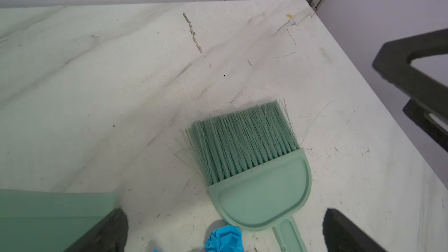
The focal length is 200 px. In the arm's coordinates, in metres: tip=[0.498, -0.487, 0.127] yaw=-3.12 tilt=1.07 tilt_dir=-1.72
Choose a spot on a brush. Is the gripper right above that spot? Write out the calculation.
Brush: pixel (262, 193)
Spot straight below the gripper: (192, 234)
Offset right in the picture ≈ 0.068 m
Offset up in the picture ≈ 0.034 m
Picture right, in the arm's axes = (cos(yaw), sin(yaw)) = (cos(-3.12), sin(-3.12)) = (-1.000, -0.022)
Picture up, in the arm's axes = (-sin(yaw), cos(yaw)) = (0.022, -1.000)
Move = offset right · picture right + offset up · picture up = 0.068 · (-1.000, -0.022) + 0.034 · (0.022, -1.000) = (-0.067, -0.035) m
Goal = tip + move = (0.498, -0.487) + (-0.067, -0.035) = (0.431, -0.522) m
Length of the move = √((-0.067)² + (-0.035)²) = 0.076 m
Lined up (within 0.02 m)? 0.076 ≥ 0.02, so no
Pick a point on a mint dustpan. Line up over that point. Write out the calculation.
Mint dustpan: pixel (12, 227)
Spot straight below the gripper: (192, 234)
Offset right in the picture ≈ -0.129 m
Offset up in the picture ≈ 0.004 m
Picture right, in the arm's axes = (cos(yaw), sin(yaw)) = (cos(-3.12), sin(-3.12)) = (-1.000, -0.022)
Picture up, in the arm's axes = (-sin(yaw), cos(yaw)) = (0.022, -1.000)
Move = offset right · picture right + offset up · picture up = -0.129 · (-1.000, -0.022) + 0.004 · (0.022, -1.000) = (0.129, -0.001) m
Goal = tip + move = (0.498, -0.487) + (0.129, -0.001) = (0.627, -0.488) m
Length of the move = √(0.129² + (-0.001)²) = 0.129 m
Lined up before the move (within 0.02 m)? 0.129 ≥ 0.02, so no
